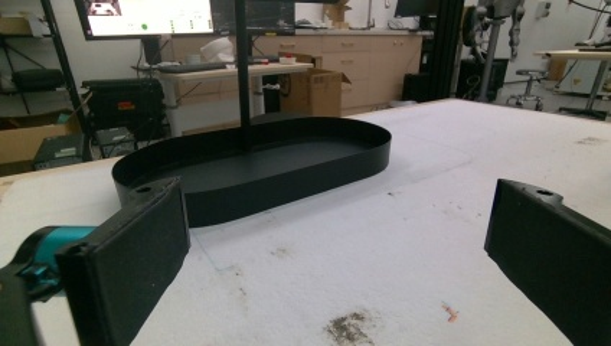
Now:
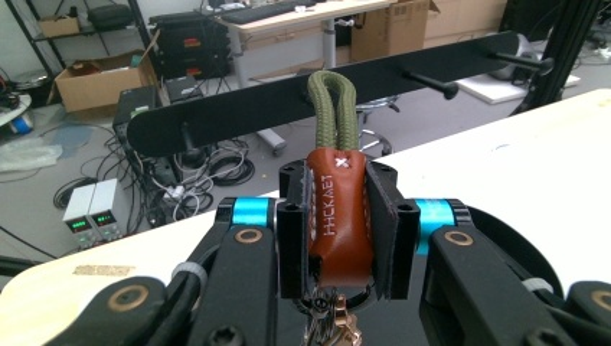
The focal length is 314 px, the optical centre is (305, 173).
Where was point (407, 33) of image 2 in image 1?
[326, 101]
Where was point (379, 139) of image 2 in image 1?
hidden
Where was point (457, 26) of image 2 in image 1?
[368, 99]
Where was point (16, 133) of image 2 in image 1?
out of view
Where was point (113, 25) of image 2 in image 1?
[40, 86]
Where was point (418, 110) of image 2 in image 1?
hidden
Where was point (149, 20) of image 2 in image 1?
[81, 84]
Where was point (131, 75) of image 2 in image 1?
[56, 131]
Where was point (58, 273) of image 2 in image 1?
out of view
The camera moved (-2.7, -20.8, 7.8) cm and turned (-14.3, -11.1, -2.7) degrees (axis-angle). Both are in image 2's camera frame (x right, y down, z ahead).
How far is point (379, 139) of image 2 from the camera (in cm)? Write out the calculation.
Match in image 1: hidden, so can't triangulate
Estimated depth ~ 174.0 cm
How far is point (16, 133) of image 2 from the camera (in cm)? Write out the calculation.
Match in image 1: out of view, so can't triangulate
Estimated depth ~ 204.0 cm
